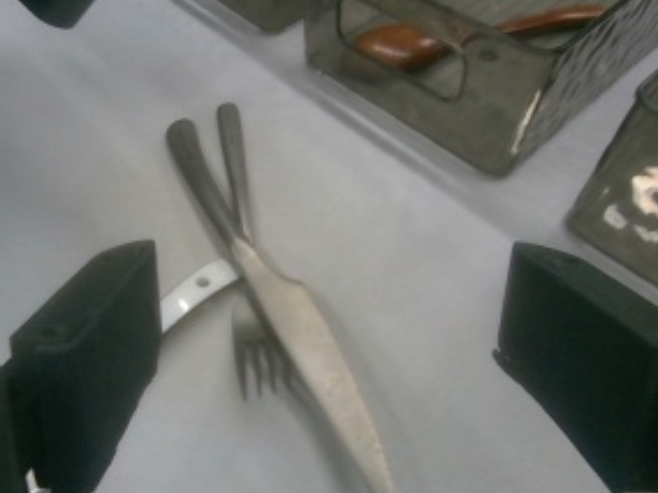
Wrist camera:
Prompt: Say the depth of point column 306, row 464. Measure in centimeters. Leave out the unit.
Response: 18.8

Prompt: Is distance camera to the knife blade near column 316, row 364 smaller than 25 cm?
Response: Yes

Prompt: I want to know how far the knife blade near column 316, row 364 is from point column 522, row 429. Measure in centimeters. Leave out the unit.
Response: 8.1

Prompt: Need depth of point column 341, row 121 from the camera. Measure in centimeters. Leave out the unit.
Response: 29.4

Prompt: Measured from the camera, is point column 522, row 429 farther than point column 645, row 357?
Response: Yes

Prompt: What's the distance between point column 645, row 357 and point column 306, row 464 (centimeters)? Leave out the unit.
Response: 14.3

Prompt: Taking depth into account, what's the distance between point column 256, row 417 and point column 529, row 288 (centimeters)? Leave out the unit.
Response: 13.5

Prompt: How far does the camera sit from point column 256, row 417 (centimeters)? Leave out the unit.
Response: 19.6

